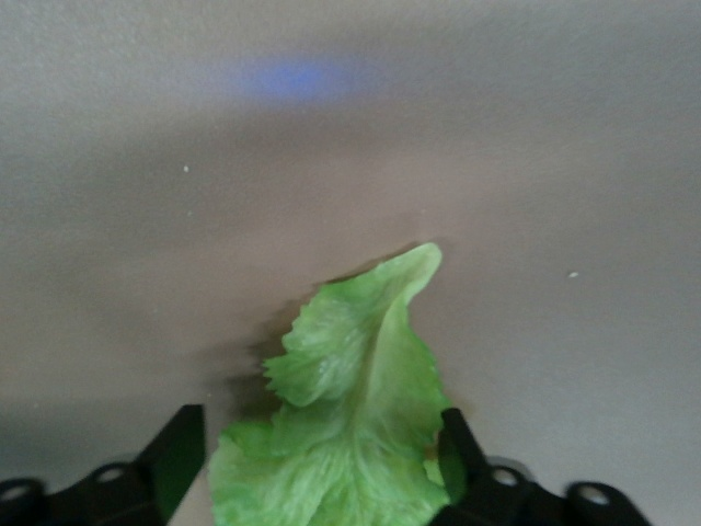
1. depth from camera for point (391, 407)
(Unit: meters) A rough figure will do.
Point (391, 407) is at a depth of 0.15 m.
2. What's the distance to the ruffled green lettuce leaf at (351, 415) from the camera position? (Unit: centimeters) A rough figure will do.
The camera sees the ruffled green lettuce leaf at (351, 415) at a depth of 15 cm.
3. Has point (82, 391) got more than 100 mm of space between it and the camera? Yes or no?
Yes
